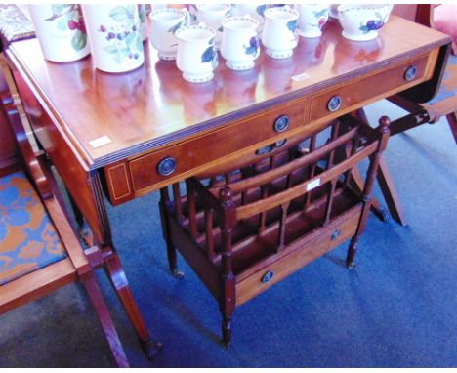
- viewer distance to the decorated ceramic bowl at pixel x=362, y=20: 171 centimeters
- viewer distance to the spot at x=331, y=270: 211 centimeters
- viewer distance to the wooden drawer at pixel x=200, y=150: 150 centimeters
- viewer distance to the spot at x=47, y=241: 163 centimeters
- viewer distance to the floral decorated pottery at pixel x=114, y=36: 152 centimeters
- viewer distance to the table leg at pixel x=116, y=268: 165 centimeters
